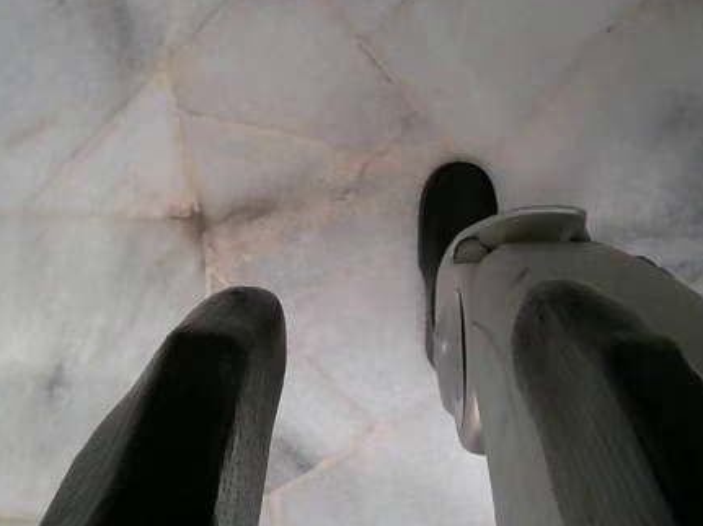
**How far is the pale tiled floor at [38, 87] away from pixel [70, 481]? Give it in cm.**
65.0 cm

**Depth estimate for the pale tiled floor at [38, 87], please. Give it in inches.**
24.7 in

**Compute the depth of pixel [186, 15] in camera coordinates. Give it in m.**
0.609 m

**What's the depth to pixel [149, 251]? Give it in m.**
0.645 m

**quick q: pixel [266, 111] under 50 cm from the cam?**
no

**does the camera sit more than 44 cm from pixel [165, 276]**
yes

